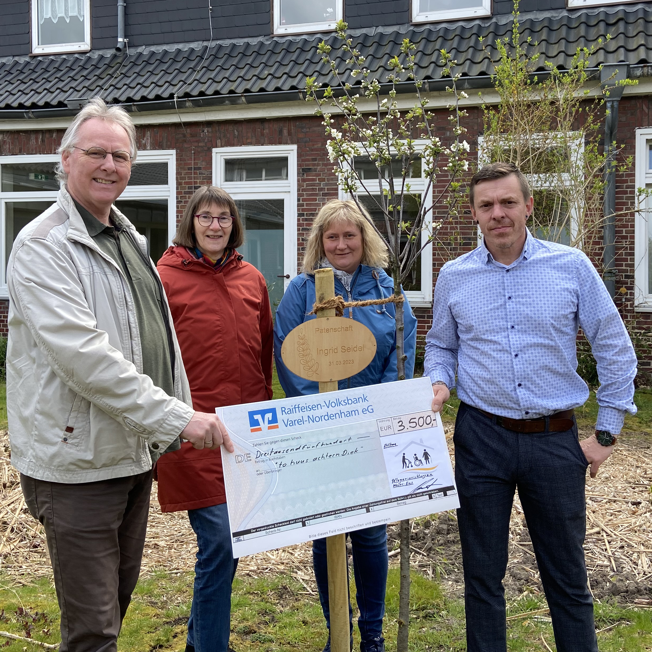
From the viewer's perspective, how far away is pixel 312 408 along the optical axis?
245 cm

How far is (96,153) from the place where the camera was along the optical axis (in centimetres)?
234

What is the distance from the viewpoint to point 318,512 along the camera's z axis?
7.84ft

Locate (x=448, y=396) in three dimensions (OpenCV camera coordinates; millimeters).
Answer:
(486, 281, 2719)

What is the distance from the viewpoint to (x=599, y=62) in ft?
27.0

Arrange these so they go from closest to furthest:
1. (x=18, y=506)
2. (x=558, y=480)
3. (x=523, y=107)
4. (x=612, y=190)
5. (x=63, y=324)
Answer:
(x=63, y=324)
(x=558, y=480)
(x=18, y=506)
(x=523, y=107)
(x=612, y=190)

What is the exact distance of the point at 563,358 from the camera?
259 cm

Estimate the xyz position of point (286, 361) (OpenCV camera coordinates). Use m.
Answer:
(-0.15, 0.13, 2.52)

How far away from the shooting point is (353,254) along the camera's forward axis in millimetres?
3074

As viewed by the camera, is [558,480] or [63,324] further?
[558,480]

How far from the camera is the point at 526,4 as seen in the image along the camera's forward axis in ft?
31.2

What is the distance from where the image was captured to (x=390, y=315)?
3.14m

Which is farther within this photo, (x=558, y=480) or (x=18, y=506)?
(x=18, y=506)

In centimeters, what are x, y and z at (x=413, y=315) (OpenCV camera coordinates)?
(40, -5, 310)

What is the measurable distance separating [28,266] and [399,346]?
59.9 inches

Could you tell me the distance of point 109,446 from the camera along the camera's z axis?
2.21 meters

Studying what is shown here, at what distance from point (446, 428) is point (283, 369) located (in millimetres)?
4129

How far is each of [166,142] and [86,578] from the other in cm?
895

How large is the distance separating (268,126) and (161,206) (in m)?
2.16

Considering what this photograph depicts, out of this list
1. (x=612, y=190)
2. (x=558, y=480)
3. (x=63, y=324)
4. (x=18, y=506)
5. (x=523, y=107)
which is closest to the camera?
(x=63, y=324)

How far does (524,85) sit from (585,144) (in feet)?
4.57

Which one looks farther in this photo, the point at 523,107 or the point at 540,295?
the point at 523,107

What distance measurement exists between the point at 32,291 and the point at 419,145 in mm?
7474
